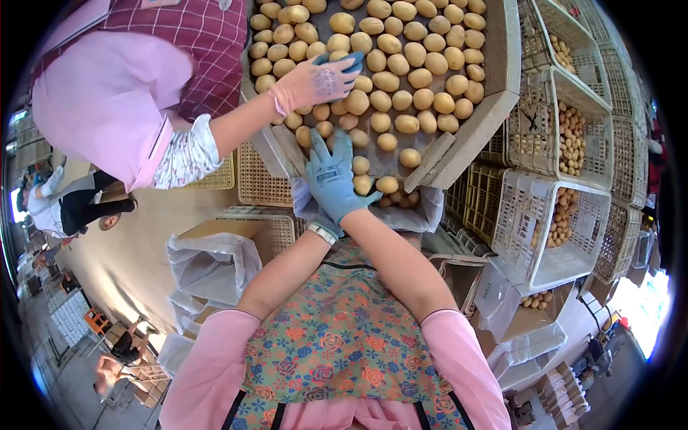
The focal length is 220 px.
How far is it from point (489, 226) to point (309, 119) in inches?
32.42

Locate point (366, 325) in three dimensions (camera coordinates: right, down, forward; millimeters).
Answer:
(42, 147, 284)

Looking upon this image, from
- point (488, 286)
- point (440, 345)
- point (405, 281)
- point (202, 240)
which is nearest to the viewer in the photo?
point (440, 345)

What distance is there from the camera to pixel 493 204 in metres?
0.754

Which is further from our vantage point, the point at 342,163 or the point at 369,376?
the point at 342,163

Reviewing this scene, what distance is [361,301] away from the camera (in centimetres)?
34.5

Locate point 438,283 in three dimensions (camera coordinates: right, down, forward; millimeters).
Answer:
(164, 103, 320)

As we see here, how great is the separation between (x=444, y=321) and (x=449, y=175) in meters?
0.268

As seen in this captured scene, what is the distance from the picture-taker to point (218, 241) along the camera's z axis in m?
0.847

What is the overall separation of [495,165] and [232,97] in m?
0.928

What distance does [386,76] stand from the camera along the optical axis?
0.365 meters

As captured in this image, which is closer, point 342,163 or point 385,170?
point 342,163

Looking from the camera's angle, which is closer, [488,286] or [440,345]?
[440,345]

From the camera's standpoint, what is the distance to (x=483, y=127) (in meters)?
0.324

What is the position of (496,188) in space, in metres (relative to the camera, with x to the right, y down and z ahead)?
(0.649, -0.125, 0.717)

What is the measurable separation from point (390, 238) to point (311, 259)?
6.46 inches

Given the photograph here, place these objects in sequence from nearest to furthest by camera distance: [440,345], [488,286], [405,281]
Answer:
[440,345], [405,281], [488,286]

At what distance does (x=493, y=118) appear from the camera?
312 millimetres

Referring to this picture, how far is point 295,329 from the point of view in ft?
0.908

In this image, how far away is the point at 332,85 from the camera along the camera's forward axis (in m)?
0.305

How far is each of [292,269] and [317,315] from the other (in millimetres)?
126

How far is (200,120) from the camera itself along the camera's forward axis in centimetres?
27.6

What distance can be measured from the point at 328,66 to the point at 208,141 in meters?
0.217
